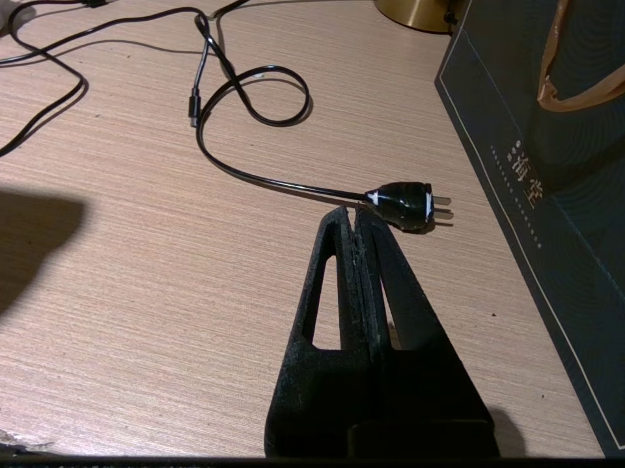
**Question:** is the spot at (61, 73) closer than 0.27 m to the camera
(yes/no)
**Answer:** no

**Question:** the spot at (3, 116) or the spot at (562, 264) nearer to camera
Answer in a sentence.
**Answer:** Pretty sure it's the spot at (562, 264).

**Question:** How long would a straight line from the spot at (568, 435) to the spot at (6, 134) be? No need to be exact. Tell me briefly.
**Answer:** Around 0.41 m, point to point.

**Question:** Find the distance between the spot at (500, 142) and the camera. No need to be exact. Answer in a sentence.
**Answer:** It's about 0.29 m away.

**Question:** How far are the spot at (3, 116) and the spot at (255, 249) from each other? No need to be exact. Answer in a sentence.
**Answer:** It comes to 0.22 m.

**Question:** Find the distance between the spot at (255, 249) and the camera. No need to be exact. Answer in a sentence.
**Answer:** That's 0.26 m.

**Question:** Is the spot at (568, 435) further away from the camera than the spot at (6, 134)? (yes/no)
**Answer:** no

